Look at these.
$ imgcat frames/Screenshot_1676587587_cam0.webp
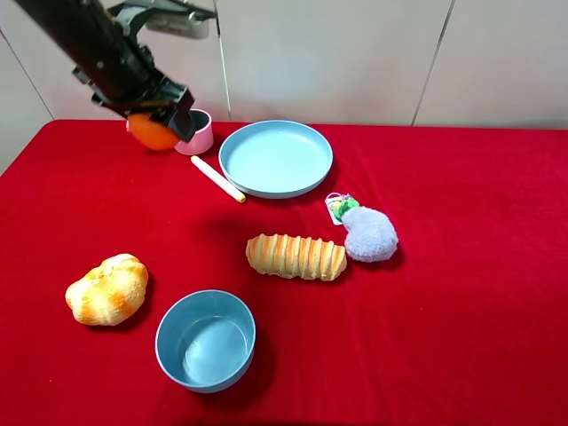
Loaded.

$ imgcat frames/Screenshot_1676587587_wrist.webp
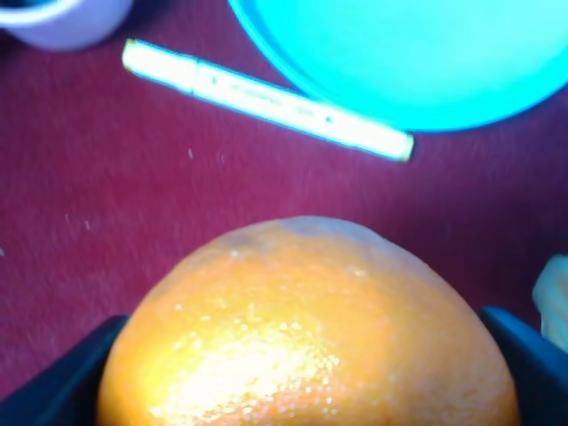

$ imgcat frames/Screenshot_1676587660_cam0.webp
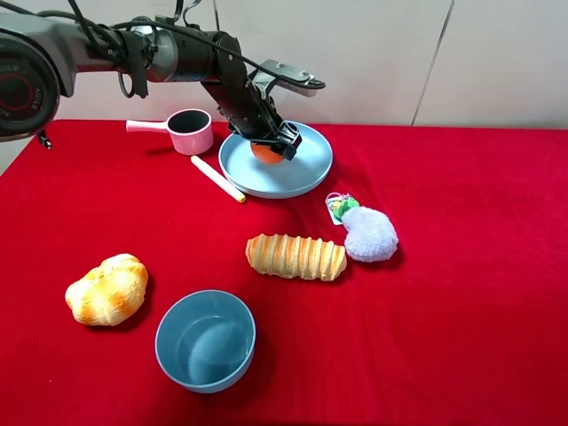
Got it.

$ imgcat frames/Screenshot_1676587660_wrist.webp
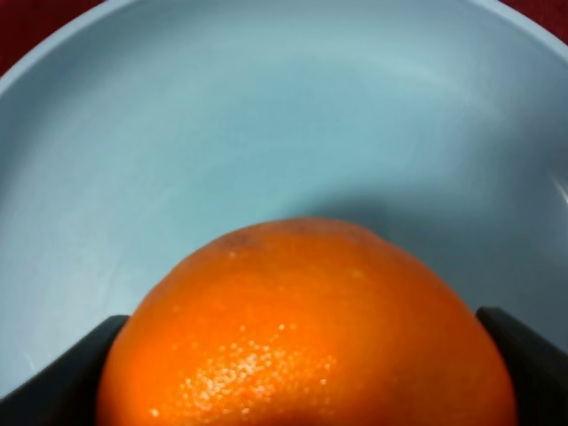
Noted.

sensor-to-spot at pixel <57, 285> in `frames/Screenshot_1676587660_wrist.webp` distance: 15.8 centimeters
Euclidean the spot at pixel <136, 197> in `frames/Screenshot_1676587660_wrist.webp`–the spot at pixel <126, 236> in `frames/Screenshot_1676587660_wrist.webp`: 1.2 centimeters
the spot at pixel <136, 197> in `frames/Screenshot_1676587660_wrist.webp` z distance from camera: 16.6 centimeters
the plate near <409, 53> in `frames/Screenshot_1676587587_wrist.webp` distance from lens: 28.0 centimeters
